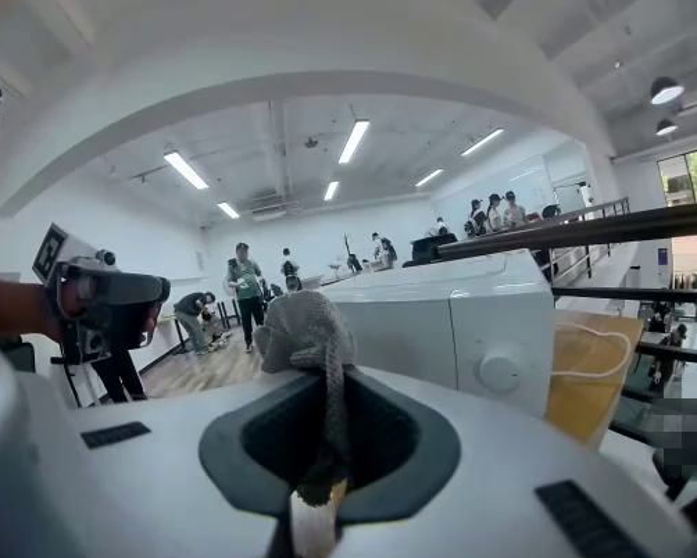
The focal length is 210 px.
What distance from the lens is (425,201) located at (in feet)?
19.046

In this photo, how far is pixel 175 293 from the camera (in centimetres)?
397.9

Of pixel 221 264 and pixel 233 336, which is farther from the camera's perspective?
pixel 221 264

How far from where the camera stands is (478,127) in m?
3.893

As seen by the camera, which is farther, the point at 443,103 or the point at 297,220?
the point at 297,220

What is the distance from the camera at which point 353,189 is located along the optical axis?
574.2 cm

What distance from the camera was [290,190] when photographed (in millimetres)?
5512

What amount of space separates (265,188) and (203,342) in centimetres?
400.9

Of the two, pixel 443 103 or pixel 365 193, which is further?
pixel 365 193

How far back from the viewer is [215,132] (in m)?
2.474

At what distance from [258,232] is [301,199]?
5.227 ft

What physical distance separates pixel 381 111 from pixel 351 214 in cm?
293.5

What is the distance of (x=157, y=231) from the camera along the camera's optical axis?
355.4cm

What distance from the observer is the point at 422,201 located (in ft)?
19.065

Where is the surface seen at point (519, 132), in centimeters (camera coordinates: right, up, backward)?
(396.2, 324.9, -340.9)

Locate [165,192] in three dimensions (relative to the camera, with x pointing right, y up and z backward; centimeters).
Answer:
(-393.0, 182.0, -342.4)

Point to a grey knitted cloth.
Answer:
(304, 329)

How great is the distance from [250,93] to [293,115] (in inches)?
98.09
